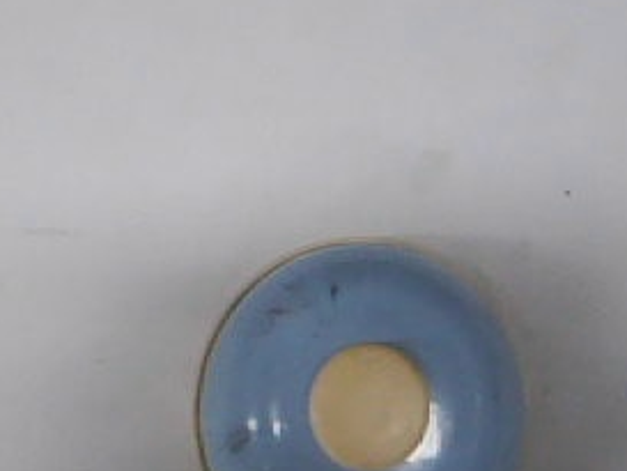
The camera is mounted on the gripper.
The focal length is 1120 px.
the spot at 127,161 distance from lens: 9.4 inches
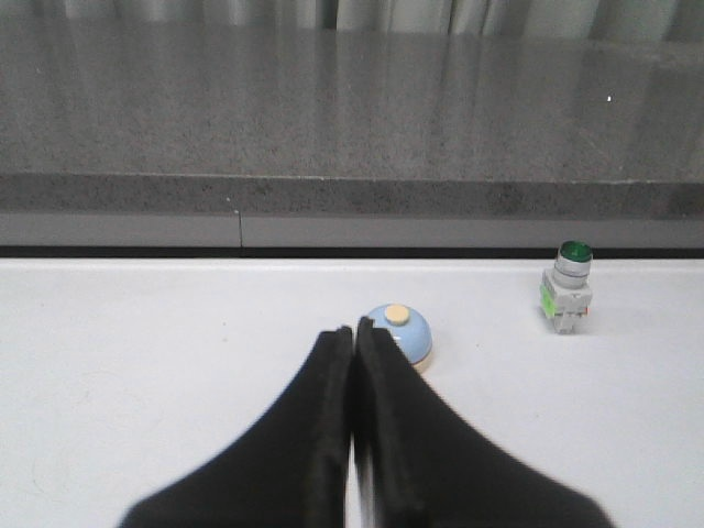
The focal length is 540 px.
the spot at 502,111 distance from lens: 26.0 inches
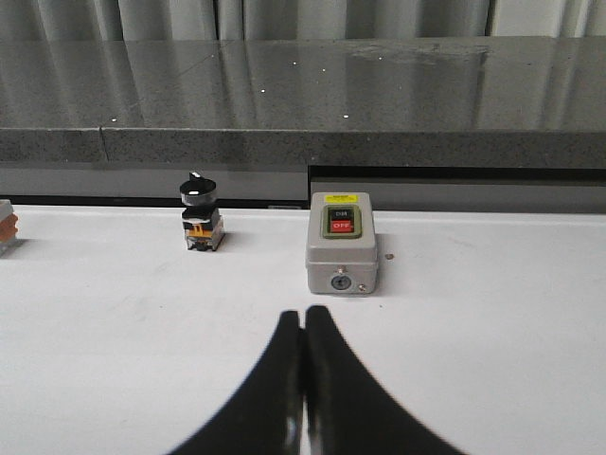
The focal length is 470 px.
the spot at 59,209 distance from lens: 21.6 inches
